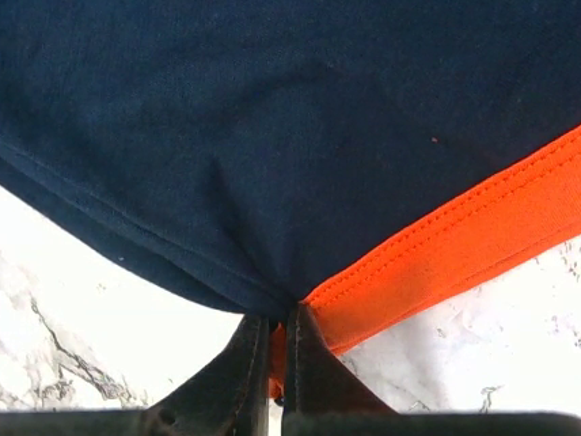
### Depth of the spot at pixel <10, 284> from the viewer, in cm? Leave out the unit.
17.5

### Quick one: the spot at pixel <326, 208> nearer the lens than the spot at pixel <0, 254>? True or false?
true

### Next: the spot at pixel <113, 231> or the spot at pixel <171, 410>, which is closer to the camera?
spot at pixel <171, 410>

